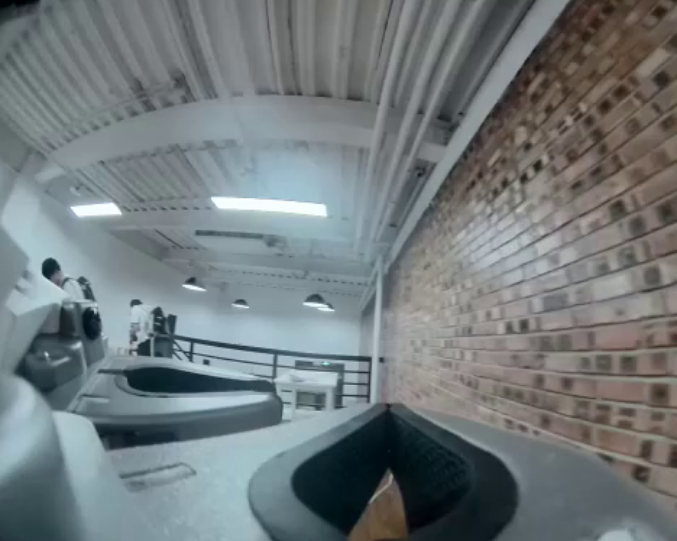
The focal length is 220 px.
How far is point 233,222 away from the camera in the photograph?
3565 millimetres

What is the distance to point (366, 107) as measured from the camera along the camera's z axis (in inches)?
61.95

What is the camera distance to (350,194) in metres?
2.84

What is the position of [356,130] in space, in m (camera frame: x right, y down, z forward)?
(0.095, -1.050, 1.527)

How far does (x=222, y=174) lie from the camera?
2.73 meters

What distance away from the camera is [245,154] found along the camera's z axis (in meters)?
2.36

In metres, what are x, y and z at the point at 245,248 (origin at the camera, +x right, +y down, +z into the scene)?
(-1.789, -0.441, 4.214)

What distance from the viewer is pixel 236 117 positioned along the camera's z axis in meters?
1.72

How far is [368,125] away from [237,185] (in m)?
2.15

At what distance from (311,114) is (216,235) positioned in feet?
9.90

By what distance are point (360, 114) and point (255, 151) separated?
1.30 m

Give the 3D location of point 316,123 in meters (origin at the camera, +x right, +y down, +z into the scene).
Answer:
(-0.208, -1.108, 1.551)

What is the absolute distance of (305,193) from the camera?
2.96 m

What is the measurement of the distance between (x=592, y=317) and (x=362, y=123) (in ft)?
5.83

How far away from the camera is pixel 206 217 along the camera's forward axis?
3.62m

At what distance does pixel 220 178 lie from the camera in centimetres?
282.6
